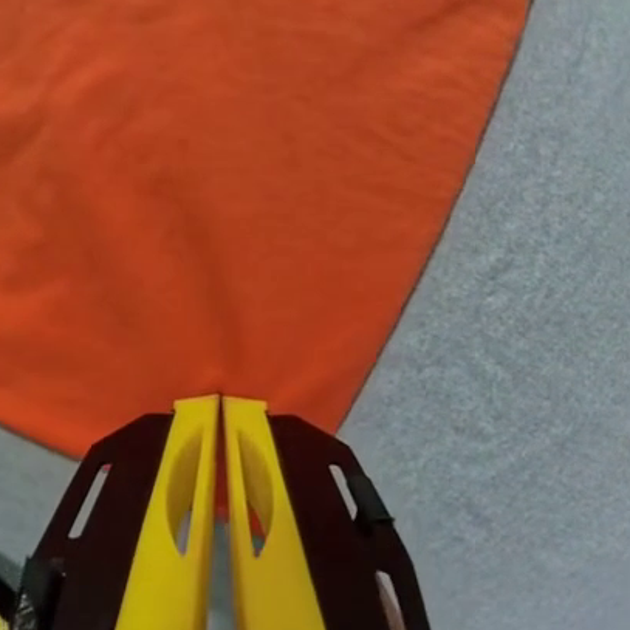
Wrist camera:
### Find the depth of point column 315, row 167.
Looks like 232 millimeters.

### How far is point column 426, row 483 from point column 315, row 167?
About 212 millimeters, straight-line.

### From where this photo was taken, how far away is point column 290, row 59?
That's 221 millimeters.

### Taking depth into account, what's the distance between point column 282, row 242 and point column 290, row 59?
Somewhere around 102 millimeters.

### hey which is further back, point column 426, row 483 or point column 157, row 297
Point column 426, row 483 is further away.

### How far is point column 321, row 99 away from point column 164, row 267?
Close to 127 millimeters.

